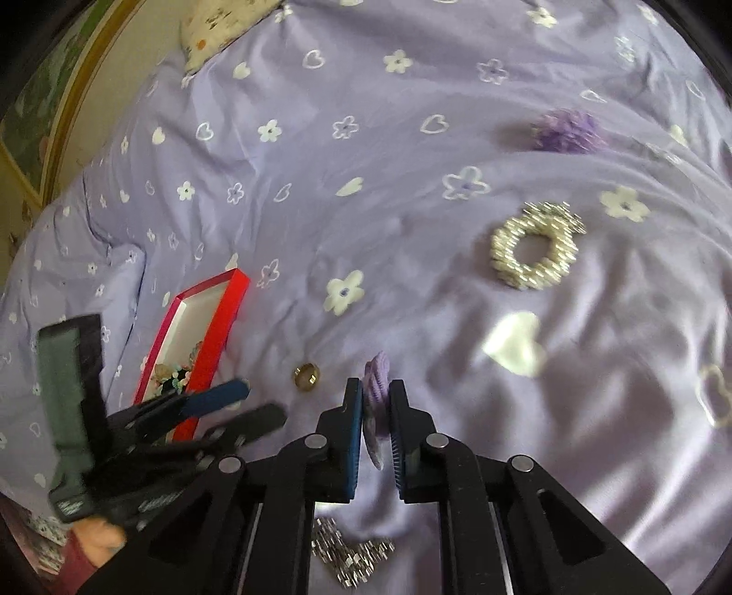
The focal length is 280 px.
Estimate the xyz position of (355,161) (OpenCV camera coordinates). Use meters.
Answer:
(-0.023, -0.205, 0.339)

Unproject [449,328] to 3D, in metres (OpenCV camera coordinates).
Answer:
(0.047, 0.009, 0.168)

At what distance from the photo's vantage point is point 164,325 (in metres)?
0.405

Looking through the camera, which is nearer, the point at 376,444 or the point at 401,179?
the point at 376,444

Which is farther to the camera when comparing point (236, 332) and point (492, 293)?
point (236, 332)

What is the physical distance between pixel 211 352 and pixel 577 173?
1.358 feet

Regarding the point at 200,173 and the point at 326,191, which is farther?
the point at 200,173

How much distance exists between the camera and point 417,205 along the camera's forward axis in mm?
241

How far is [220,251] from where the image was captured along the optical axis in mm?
453

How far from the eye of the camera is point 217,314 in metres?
0.305

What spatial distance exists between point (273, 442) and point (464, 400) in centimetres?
13.9

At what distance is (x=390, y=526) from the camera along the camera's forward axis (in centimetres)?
11.4

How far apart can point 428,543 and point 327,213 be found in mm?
317

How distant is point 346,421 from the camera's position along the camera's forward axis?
88 millimetres

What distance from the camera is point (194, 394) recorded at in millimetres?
178

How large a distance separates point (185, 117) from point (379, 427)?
609 millimetres

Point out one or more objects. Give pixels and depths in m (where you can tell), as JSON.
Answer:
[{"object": "lilac hair tie", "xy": [377, 389]}, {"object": "gold ring", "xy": [305, 376]}, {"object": "purple scrunchie", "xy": [567, 131], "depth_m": 0.169}, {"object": "pearl bracelet", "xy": [533, 252]}]

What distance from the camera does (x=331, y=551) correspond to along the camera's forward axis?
0.113 metres
